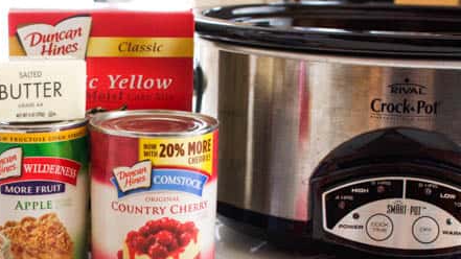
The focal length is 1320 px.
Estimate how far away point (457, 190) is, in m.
0.810
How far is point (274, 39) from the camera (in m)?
0.837
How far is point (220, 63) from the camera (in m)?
0.904
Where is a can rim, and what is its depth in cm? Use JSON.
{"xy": [112, 115], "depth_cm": 81.9}
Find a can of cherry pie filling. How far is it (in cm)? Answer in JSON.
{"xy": [154, 203], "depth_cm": 77.8}
